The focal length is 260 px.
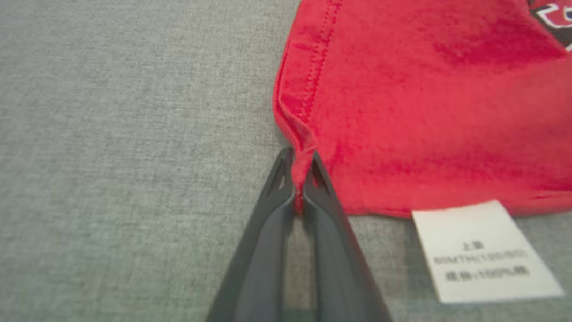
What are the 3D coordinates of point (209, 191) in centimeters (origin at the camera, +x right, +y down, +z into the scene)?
(-2.6, 1.0, 9.2)

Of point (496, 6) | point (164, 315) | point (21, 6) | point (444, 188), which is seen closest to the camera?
point (164, 315)

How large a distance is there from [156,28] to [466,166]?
0.161 meters

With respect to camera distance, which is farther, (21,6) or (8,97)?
(21,6)

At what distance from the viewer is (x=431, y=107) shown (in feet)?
0.363

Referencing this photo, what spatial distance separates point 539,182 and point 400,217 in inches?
2.34

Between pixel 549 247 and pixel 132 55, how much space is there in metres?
0.191

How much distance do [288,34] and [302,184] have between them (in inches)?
3.60

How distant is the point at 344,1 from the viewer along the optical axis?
130 mm

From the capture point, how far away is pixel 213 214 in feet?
0.289

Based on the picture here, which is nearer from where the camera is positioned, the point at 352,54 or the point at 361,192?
the point at 361,192

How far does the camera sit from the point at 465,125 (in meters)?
0.104

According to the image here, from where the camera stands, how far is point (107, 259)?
0.080 m

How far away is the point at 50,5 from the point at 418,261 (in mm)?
230

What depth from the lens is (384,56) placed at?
0.122 meters

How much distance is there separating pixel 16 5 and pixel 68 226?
0.161 metres

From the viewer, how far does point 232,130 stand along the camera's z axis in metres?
0.104

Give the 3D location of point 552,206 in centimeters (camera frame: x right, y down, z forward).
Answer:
(10.0, 1.7, 9.3)

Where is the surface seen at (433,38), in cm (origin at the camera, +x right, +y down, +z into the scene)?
(7.4, -6.1, 12.4)

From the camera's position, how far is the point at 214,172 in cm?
9.5

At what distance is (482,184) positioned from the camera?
0.314 feet

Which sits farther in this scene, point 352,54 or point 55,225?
point 352,54

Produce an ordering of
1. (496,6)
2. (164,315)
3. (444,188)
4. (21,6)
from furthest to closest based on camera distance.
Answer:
(21,6)
(496,6)
(444,188)
(164,315)
